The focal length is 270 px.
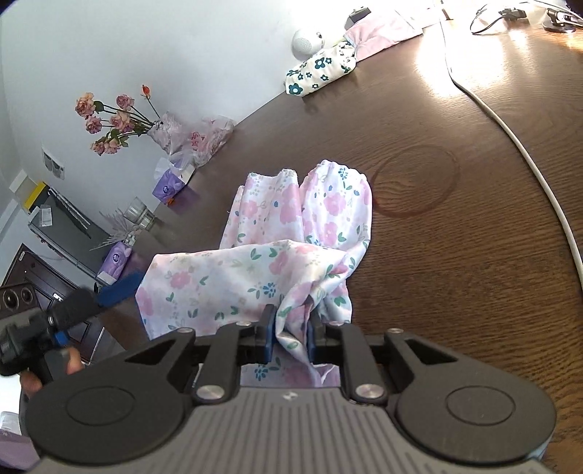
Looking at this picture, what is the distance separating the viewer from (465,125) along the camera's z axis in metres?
0.187

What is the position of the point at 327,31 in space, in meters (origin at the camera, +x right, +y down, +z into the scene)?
(0.095, -0.605, 0.572)

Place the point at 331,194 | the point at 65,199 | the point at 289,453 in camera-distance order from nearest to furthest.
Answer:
the point at 289,453 < the point at 331,194 < the point at 65,199

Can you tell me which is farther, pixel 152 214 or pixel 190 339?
pixel 152 214

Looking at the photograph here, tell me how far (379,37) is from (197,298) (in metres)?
0.612

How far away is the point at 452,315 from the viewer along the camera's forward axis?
0.408 feet

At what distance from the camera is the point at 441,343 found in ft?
0.396

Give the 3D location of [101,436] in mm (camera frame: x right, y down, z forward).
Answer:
(-38, 36, 35)

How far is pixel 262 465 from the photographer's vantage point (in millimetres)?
37

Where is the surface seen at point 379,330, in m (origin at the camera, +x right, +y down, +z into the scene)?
(0.050, 0.046, 0.150)

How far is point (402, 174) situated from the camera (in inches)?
8.23

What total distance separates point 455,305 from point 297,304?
0.278 feet

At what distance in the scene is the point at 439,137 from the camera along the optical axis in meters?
0.202

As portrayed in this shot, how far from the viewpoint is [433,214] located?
0.167 metres

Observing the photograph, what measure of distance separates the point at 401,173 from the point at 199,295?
18.0cm

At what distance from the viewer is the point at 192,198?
657mm

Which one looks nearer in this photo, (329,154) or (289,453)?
(289,453)

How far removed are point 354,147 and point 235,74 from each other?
0.727 metres

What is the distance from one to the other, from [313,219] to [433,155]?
4.76 inches

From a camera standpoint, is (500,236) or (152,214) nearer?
(500,236)

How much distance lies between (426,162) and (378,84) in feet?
0.763

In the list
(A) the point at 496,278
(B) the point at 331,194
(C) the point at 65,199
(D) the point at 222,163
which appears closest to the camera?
(A) the point at 496,278

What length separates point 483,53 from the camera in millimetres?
222
